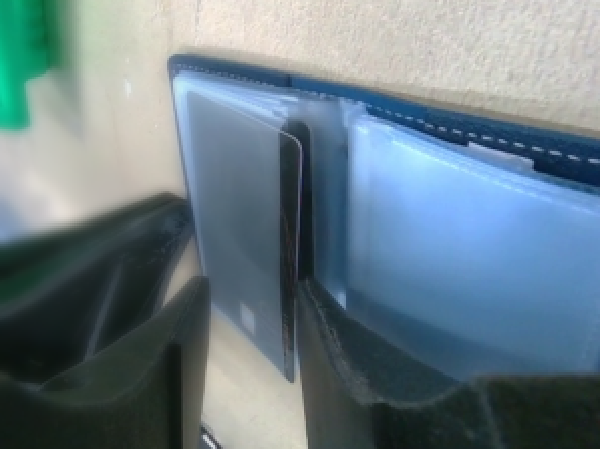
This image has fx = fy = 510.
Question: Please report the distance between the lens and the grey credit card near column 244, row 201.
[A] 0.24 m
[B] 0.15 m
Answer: [B]

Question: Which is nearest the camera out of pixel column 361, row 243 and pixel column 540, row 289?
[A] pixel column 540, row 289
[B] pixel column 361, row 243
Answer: [A]

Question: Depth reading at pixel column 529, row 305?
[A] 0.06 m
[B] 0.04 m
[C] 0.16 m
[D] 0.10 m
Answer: [D]

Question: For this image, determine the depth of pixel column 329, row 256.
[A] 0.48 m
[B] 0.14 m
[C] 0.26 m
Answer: [B]

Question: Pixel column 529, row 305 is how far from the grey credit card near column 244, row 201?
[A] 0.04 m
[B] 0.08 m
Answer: [B]

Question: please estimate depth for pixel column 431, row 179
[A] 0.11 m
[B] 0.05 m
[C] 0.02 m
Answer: [A]

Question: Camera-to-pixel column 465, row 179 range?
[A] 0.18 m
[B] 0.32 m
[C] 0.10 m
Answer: [C]

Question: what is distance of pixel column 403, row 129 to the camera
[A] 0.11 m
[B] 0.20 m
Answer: [A]

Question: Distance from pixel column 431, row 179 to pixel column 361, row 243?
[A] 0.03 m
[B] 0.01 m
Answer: [A]

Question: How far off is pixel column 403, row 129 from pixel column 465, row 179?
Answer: 0.02 m

